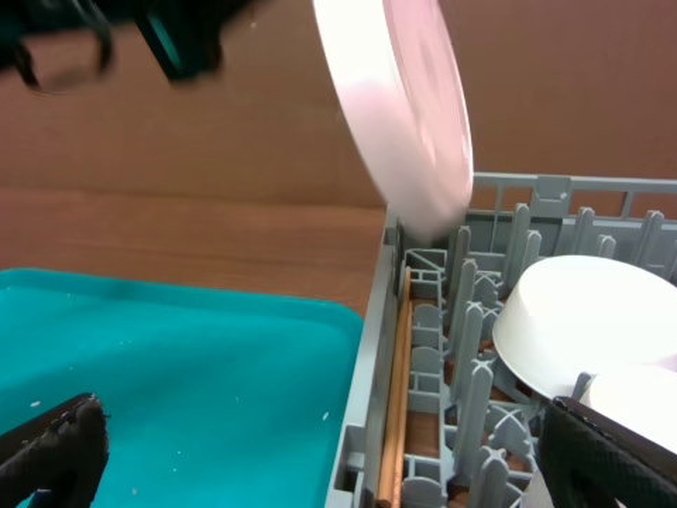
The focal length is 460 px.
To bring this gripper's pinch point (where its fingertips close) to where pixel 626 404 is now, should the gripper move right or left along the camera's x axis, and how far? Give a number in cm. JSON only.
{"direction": "right", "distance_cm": 11.2}

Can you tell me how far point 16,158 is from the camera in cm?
72.1

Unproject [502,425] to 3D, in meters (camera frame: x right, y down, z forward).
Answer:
(0.094, 0.099, 0.266)

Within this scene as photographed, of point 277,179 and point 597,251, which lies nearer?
point 597,251

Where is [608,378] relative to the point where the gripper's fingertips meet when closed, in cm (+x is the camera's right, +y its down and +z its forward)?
(11.3, 1.6, 9.3)

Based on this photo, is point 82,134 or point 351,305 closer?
point 351,305

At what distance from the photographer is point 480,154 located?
573 mm

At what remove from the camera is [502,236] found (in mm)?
448

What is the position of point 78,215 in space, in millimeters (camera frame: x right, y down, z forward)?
(-365, -54, 626)

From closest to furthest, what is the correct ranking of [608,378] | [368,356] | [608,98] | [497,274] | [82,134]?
1. [608,378]
2. [368,356]
3. [497,274]
4. [608,98]
5. [82,134]

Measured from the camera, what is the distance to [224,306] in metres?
0.421

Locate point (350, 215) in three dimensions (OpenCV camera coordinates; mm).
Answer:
(15, -51, 606)

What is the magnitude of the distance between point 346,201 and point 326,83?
154 mm

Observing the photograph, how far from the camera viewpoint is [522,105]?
536 mm

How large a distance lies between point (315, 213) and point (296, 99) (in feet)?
0.484

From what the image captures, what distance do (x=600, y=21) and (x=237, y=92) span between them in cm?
41.7

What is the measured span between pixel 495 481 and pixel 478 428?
2.6 cm

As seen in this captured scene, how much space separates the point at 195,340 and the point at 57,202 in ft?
1.456

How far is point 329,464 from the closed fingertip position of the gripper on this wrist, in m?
0.209

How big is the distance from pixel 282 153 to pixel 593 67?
0.375 m

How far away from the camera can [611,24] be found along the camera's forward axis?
48.3 centimetres

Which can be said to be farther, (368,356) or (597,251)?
(597,251)

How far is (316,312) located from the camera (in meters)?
0.404

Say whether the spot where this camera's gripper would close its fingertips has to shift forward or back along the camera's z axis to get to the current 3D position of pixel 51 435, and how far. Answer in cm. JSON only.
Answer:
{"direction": "back", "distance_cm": 2.0}

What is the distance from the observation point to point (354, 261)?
1.646ft

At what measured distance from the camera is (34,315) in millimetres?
419

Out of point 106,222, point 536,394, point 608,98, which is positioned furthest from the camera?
point 106,222
